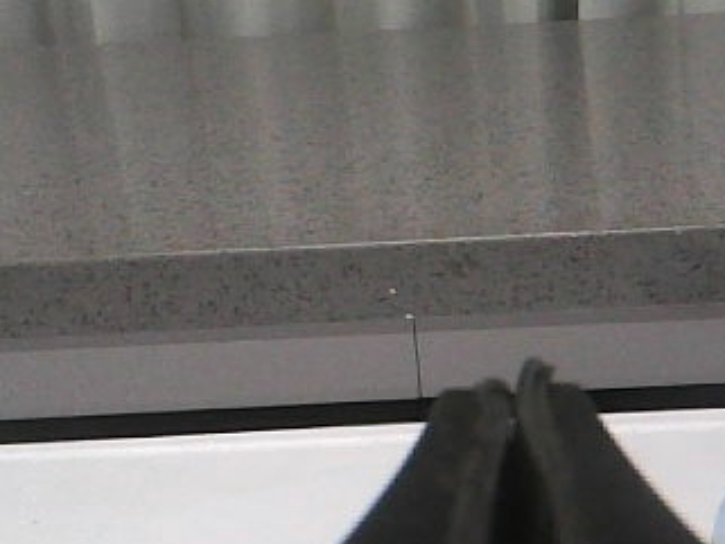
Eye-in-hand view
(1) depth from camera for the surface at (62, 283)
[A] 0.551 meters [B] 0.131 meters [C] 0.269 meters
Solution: [A] 0.551 meters
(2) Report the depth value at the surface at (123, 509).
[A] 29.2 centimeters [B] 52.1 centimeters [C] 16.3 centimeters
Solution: [B] 52.1 centimeters
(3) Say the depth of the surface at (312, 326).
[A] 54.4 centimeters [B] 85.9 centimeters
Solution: [A] 54.4 centimeters
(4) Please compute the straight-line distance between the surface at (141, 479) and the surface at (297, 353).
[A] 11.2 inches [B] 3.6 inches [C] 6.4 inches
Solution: [B] 3.6 inches
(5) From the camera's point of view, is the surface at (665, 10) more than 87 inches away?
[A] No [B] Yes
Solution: [A] No
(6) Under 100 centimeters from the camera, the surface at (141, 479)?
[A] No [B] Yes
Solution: [B] Yes
